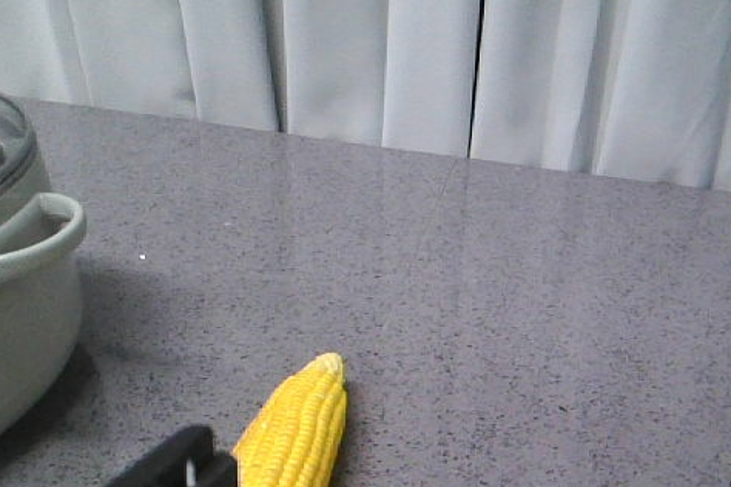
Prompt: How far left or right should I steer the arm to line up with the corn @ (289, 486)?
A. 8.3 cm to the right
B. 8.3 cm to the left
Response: B. 8.3 cm to the left

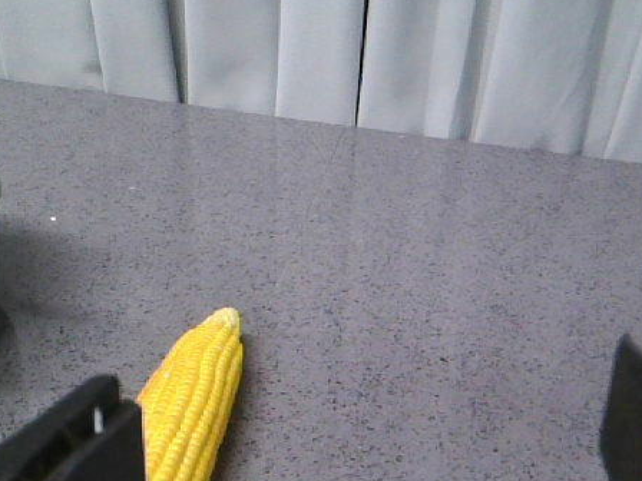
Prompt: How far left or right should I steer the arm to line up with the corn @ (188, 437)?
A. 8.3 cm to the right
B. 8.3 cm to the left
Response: B. 8.3 cm to the left

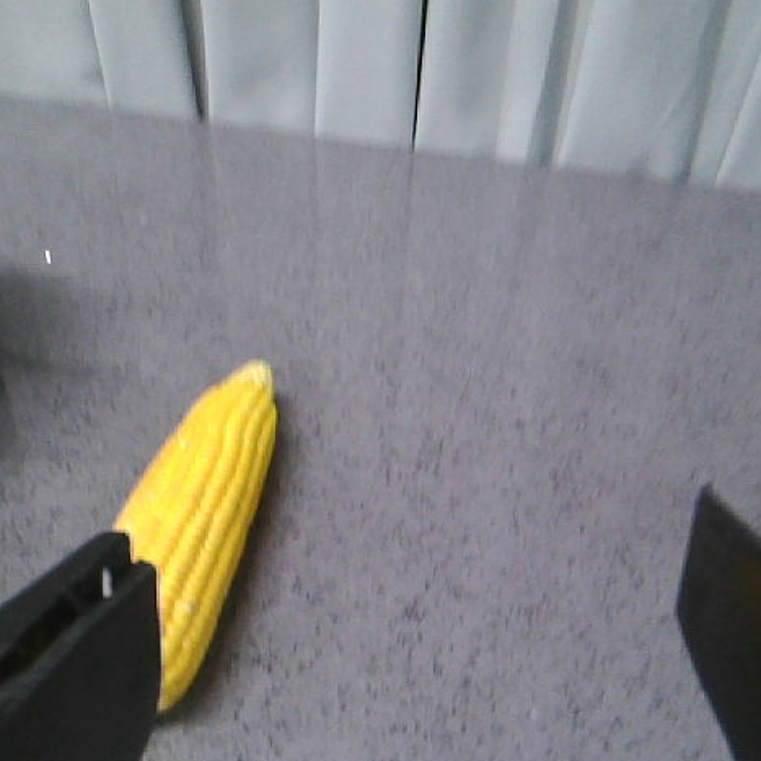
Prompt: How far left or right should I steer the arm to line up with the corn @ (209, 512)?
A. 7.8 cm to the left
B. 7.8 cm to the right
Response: A. 7.8 cm to the left

